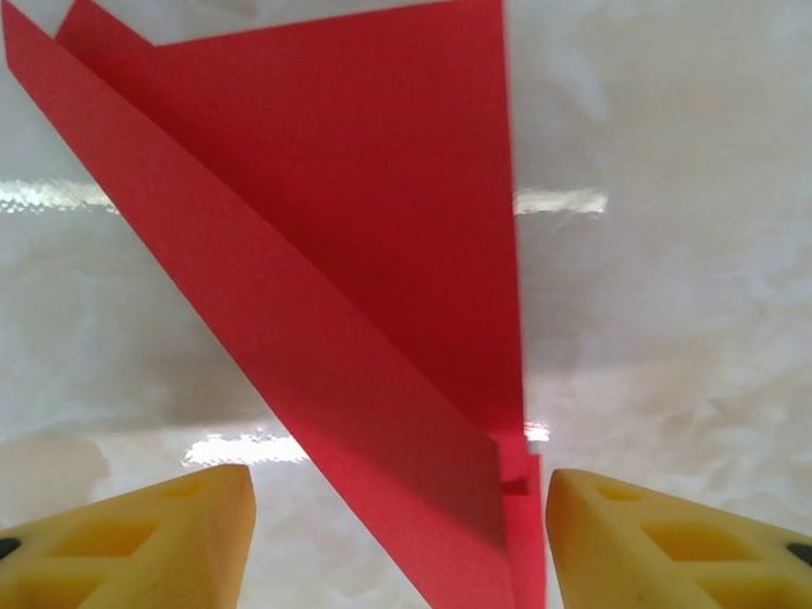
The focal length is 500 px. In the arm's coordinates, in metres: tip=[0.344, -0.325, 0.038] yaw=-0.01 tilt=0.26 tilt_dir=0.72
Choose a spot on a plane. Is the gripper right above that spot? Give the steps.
Plane: at (382, 254)
Going straight down, the gripper lands at: (391, 458)
Gap right in the image ≈ 0.000 m
Gap up in the image ≈ 0.042 m
Image right, in the arm's axes = (cos(yaw), sin(yaw)) = (cos(-0.01), sin(-0.01)) = (1.000, -0.010)
Image up, in the arm's axes = (-sin(yaw), cos(yaw)) = (0.010, 1.000)
Move = gap right · image right + gap up · image up = 0.000 · (1.000, -0.010) + 0.042 · (0.010, 1.000) = (0.000, 0.042) m
Goal = tip + move = (0.344, -0.325) + (0.000, 0.042) = (0.344, -0.283) m
Distance to move = √(0.000² + 0.042²) = 0.042 m
Lined up (within 0.02 m)? 0.042 ≥ 0.02, so no
